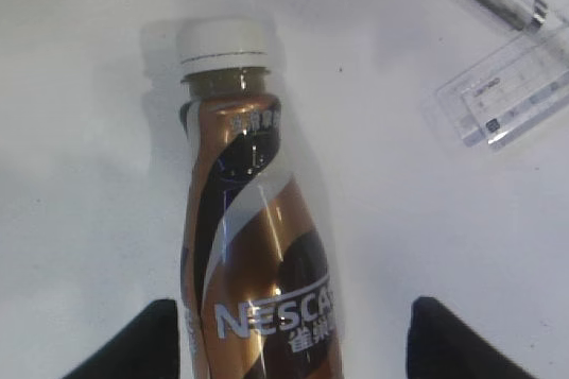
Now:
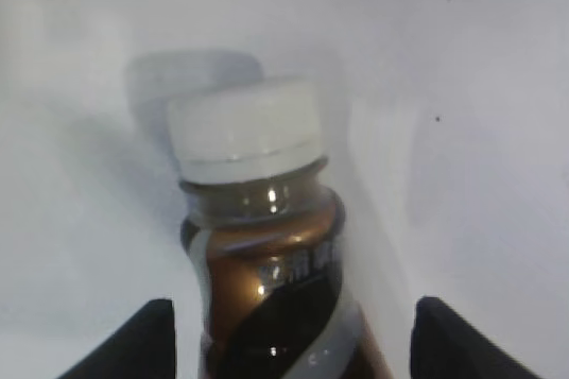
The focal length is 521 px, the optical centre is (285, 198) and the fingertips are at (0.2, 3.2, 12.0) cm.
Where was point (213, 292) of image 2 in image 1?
[201, 138]
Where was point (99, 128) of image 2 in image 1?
[121, 67]
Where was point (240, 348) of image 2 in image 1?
[218, 171]
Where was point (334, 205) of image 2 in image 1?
[273, 95]
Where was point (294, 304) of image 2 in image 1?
[250, 144]
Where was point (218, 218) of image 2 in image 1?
[204, 95]
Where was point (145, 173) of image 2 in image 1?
[148, 100]
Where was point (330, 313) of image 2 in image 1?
[272, 155]
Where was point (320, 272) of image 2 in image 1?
[266, 130]
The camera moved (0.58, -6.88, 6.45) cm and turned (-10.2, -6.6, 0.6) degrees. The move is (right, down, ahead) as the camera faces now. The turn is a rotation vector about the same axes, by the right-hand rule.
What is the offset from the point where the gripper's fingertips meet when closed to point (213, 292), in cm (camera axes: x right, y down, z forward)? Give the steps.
In image 1: (201, 138)
Lens distortion: small
With the camera's turn undone = (201, 138) rotated by (10.2, 6.6, -0.6) degrees = (259, 43)
Shift in y = 43 - 292 = -249 px
Pixels from centre = 43 - 198 = -155 px
Depth = (focal length * move down - pixels from centre * move ahead) / shift = (521 * (-6.88) - (-155) * 6.45) / (-249) = (-3584.48 - (-999.75)) / (-249) = -2584.73 / (-249) = 10.4 cm
Right of the camera = (x - centre x) * depth / focal length = (213 - 285) * 10.4 / 521 = -1.4 cm
Down from the camera = (y - centre y) * depth / focal length = (292 - 198) * 10.4 / 521 = 1.9 cm
From the fingertips = (right, down, depth) - fingertips = (-1.4, 1.9, 10.4) - (0.2, 3.2, 12.0) = (-1.6, -1.3, -1.6) cm
Between the fingers? maybe
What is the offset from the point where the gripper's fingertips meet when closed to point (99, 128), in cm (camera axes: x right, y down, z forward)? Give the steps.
In image 1: (121, 67)
Lens distortion: small
With the camera's turn undone = (121, 67) rotated by (10.2, 6.6, -0.6) degrees = (175, -30)
Shift in y = -30 - 128 = -158 px
Pixels from centre = -30 - 198 = -228 px
Depth = (focal length * move down - pixels from centre * move ahead) / shift = (521 * (-6.88) - (-228) * 6.45) / (-158) = (-3584.48 - (-1470.6)) / (-158) = -2113.88 / (-158) = 13.4 cm
Right of the camera = (x - centre x) * depth / focal length = (99 - 285) * 13.4 / 521 = -4.8 cm
Down from the camera = (y - centre y) * depth / focal length = (128 - 198) * 13.4 / 521 = -1.8 cm
From the fingertips = (right, down, depth) - fingertips = (-4.8, -1.8, 13.4) - (0.2, 3.2, 12.0) = (-5.0, -5.0, 1.4) cm
Between the fingers? no
